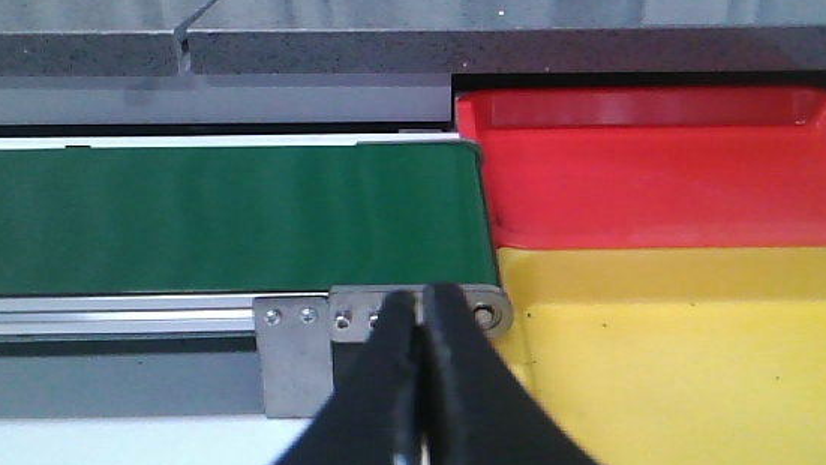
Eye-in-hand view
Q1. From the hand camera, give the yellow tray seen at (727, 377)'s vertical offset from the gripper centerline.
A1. down: 166 mm

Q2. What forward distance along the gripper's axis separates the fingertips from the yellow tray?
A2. 207 mm

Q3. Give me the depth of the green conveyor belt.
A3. 383 mm

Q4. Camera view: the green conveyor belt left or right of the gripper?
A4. left

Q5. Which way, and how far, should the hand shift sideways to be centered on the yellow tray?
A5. right: 148 mm

